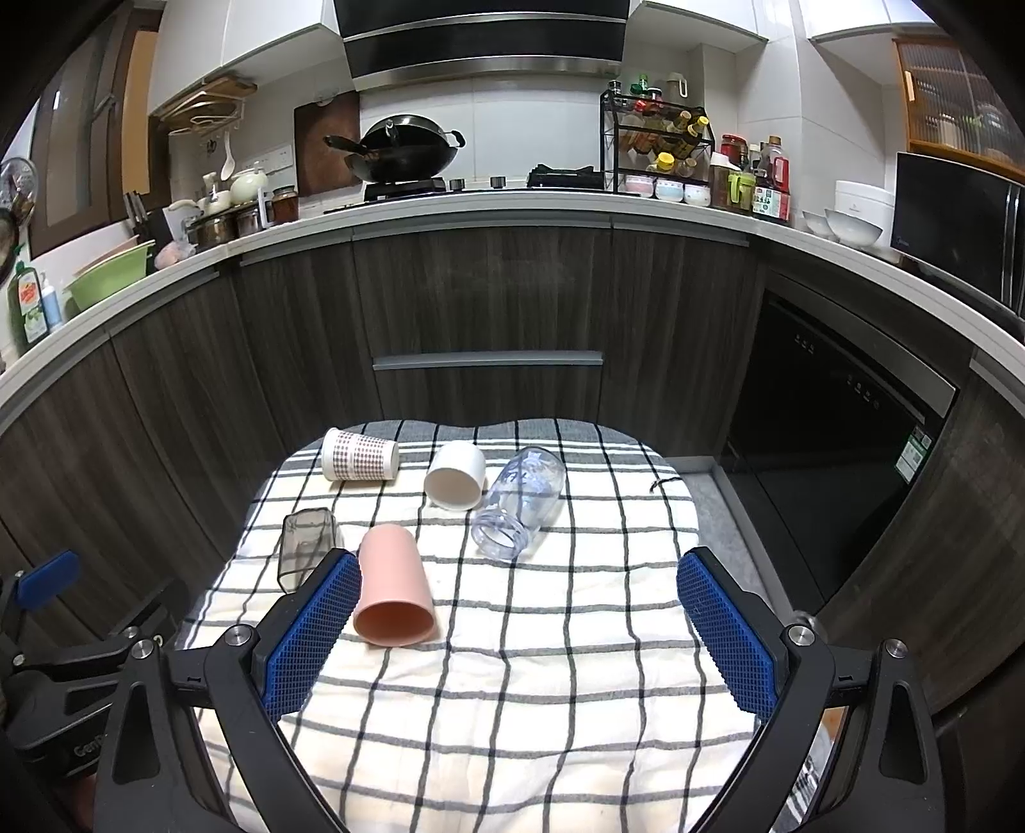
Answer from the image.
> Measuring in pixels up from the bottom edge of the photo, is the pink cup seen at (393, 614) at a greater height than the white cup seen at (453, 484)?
no
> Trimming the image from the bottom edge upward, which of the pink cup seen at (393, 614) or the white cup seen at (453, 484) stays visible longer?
the white cup
